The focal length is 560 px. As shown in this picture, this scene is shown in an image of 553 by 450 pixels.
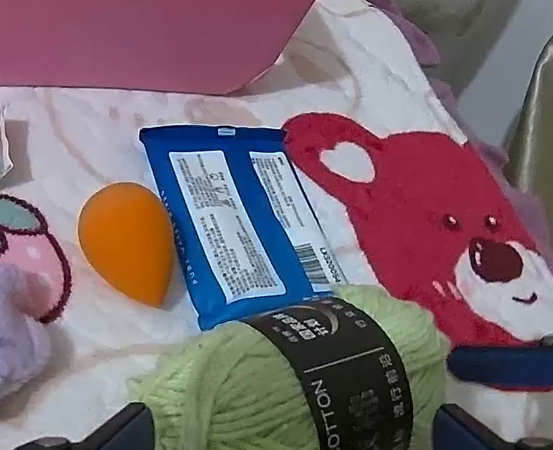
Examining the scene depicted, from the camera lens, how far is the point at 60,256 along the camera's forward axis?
22.8 centimetres

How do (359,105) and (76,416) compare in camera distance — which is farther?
(359,105)

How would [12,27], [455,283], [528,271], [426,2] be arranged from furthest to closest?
1. [426,2]
2. [528,271]
3. [455,283]
4. [12,27]

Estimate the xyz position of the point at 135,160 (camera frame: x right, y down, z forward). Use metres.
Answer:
(-0.071, -0.034, 0.278)

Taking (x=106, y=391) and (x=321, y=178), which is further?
(x=321, y=178)

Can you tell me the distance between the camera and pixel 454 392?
274 mm

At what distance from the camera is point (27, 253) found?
8.71 inches

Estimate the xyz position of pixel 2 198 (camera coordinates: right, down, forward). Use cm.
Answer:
(-12.3, -1.4, 23.2)

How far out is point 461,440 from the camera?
116 mm

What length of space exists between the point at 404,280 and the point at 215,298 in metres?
0.119

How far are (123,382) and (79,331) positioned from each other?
0.027 m

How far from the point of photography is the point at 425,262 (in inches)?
12.70

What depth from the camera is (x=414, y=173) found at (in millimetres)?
367

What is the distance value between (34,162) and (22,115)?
3.1 cm

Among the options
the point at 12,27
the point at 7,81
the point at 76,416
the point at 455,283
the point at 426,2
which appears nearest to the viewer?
the point at 76,416

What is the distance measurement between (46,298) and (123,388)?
0.049 meters

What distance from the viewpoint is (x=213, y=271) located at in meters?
0.242

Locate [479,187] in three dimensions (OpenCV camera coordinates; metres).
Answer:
(0.149, -0.030, 0.394)

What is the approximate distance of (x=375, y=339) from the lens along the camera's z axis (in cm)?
17.1

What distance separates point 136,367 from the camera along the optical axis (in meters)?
0.213

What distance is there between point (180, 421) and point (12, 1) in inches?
7.87

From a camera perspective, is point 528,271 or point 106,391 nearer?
point 106,391
